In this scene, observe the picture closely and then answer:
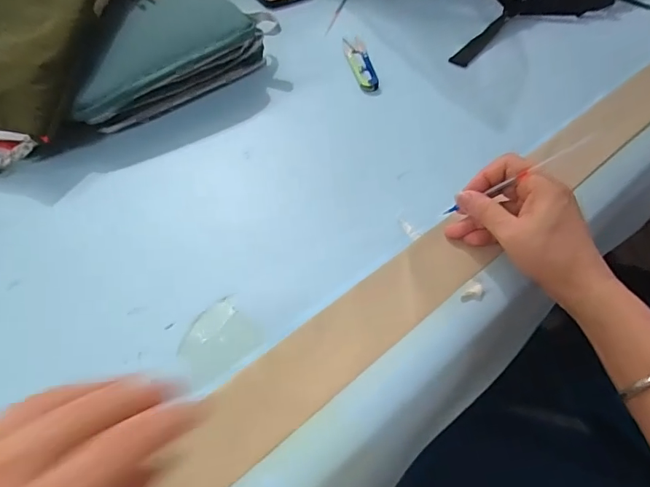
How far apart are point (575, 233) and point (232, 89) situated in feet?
1.267

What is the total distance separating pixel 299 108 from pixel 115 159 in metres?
0.199

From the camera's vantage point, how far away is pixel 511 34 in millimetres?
593

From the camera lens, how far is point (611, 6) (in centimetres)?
62.9

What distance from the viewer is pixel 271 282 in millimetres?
373

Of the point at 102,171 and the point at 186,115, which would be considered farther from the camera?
the point at 186,115

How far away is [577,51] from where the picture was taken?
0.580m

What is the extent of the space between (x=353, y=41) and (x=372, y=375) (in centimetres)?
43.7

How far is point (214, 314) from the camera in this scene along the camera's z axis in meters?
0.357

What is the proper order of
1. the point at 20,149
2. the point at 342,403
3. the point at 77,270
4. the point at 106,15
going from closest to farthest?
1. the point at 342,403
2. the point at 77,270
3. the point at 20,149
4. the point at 106,15

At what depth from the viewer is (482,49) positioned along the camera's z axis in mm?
571

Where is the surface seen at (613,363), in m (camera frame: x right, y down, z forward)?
(0.198, 0.082, 0.313)

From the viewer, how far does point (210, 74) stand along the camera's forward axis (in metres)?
0.504

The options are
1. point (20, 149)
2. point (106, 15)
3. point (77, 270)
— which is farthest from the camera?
point (106, 15)

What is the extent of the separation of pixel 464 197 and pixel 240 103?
10.77 inches

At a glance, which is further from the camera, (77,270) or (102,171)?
(102,171)

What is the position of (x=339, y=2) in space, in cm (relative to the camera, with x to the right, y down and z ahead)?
(2.1, -33.7, 63.6)

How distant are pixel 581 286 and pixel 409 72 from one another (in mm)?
336

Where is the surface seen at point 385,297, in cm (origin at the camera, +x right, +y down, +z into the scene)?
(4.9, 4.3, 36.5)

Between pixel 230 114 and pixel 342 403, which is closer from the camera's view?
pixel 342 403

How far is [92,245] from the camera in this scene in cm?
38.7

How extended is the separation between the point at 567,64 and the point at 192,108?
45.6 centimetres

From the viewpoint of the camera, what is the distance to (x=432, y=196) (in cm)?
43.4
